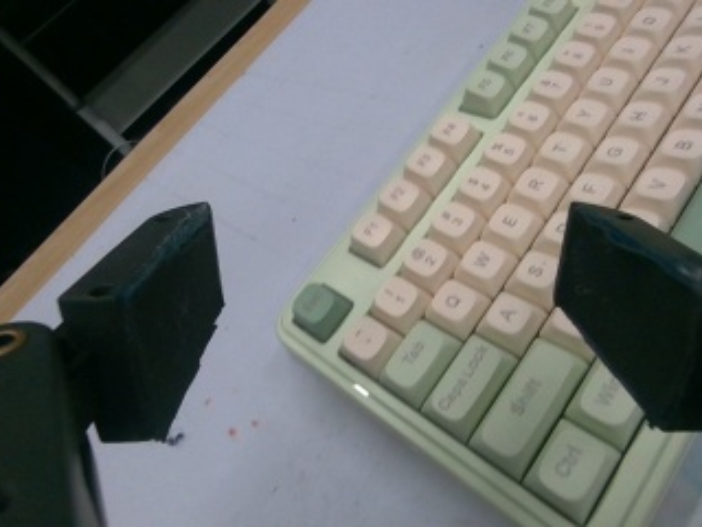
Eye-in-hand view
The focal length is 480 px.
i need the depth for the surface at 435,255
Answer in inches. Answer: 7.0 inches
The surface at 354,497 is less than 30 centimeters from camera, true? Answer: yes
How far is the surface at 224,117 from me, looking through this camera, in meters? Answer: 0.377 meters
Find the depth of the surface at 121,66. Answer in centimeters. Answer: 147.2 centimeters
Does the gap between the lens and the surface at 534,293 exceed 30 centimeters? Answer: no
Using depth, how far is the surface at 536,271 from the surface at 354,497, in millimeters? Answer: 106 millimeters
